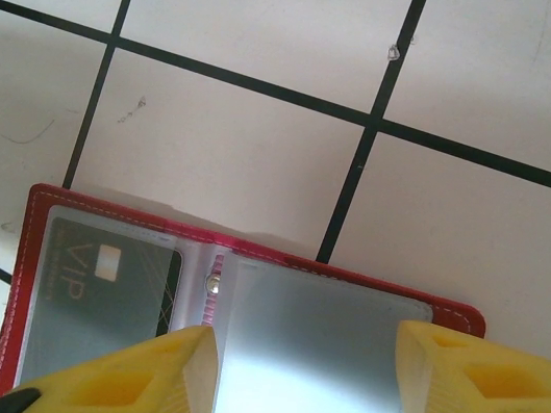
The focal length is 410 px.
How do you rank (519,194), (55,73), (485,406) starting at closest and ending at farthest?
(485,406) → (519,194) → (55,73)

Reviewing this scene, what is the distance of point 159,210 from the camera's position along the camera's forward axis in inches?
5.64

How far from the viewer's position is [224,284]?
0.131m

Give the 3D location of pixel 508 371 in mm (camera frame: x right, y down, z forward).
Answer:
(40, 28, 68)

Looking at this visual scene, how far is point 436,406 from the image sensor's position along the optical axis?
0.219 ft

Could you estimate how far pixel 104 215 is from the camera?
14.3 cm

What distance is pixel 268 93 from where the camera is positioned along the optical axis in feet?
0.427

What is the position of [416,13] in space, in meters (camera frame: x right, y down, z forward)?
(0.041, -0.056, 0.115)

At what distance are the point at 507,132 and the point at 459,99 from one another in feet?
0.052

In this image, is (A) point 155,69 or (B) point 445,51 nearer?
(B) point 445,51

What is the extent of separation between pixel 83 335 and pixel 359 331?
0.093 meters

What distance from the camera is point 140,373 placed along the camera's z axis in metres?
0.073

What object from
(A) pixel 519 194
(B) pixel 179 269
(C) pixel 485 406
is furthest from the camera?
(B) pixel 179 269

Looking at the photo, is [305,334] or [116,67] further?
[116,67]

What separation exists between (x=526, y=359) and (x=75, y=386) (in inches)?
2.96

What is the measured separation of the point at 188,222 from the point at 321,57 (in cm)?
6.9

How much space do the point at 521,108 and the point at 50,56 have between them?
0.539 feet

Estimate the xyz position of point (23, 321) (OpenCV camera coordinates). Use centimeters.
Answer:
(-9.2, 4.2, 15.6)

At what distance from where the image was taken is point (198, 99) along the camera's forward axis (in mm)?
138

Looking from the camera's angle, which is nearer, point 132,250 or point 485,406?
point 485,406

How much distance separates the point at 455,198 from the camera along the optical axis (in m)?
0.112

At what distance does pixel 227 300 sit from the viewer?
0.432ft

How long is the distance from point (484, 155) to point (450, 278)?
3.5 cm
